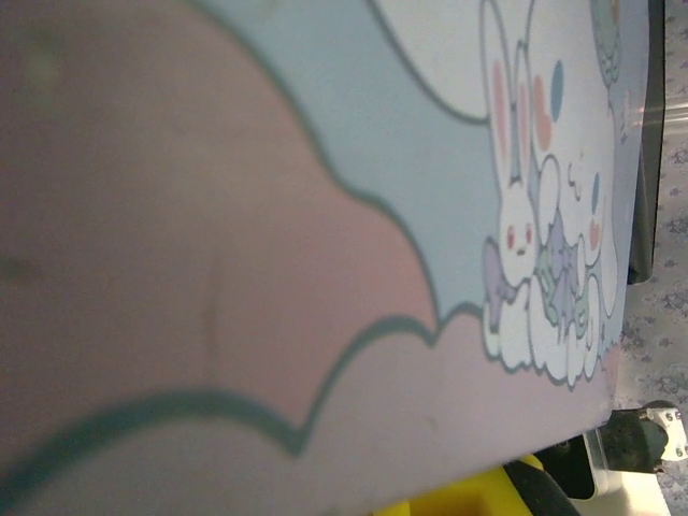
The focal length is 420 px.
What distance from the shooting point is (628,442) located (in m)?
0.164

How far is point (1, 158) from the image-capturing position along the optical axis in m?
0.034

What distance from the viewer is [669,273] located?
0.602m

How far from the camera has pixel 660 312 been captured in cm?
59.1

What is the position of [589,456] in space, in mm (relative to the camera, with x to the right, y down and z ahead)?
(95, 78, 165)

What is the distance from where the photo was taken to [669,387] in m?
0.556

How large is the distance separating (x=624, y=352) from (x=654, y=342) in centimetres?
3.9

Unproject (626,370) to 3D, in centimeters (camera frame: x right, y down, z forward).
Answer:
(39.0, 15.7, 58.8)

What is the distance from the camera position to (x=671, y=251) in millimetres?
610

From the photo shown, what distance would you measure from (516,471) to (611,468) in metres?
0.142

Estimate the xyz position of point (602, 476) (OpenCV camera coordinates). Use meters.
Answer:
(0.099, 0.085, 0.163)

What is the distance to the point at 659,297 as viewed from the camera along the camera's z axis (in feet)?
1.963

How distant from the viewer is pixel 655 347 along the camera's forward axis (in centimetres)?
57.9

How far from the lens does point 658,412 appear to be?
0.170 metres
